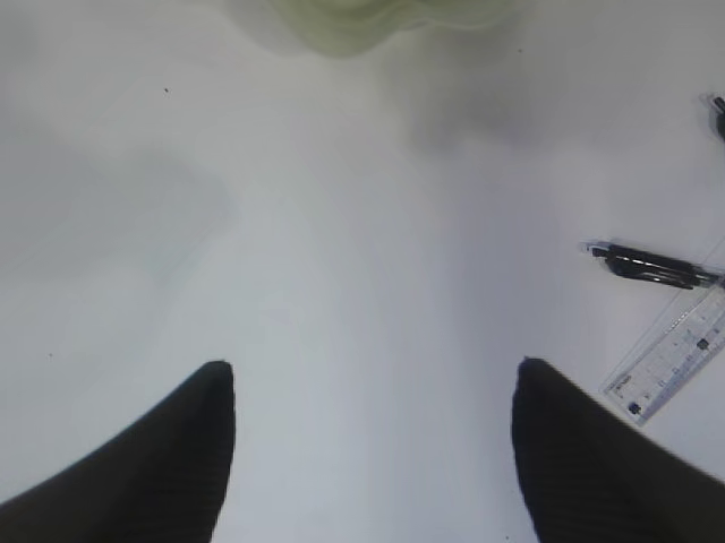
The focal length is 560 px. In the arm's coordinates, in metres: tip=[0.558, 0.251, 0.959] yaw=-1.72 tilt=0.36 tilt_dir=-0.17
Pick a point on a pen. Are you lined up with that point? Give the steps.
Pen: pixel (646, 263)
Going straight down, the gripper lands at: (365, 308)
Error right in the image ≈ 0.151 m
Error up in the image ≈ 0.027 m
Image right, in the arm's axes = (cos(yaw), sin(yaw)) = (cos(-1.72), sin(-1.72)) = (-0.149, -0.989)
Image up, in the arm's axes = (-sin(yaw), cos(yaw)) = (0.989, -0.149)
Move = error right × image right + error up × image up = 0.151 × (-0.149, -0.989) + 0.027 × (0.989, -0.149) = (0.004, -0.153) m
Target = tip + move = (0.558, 0.251) + (0.004, -0.153) = (0.562, 0.098) m
Length of the move = √(0.004² + (-0.153)²) = 0.153 m
Lined up (within 0.02 m)? 0.153 ≥ 0.02, so no
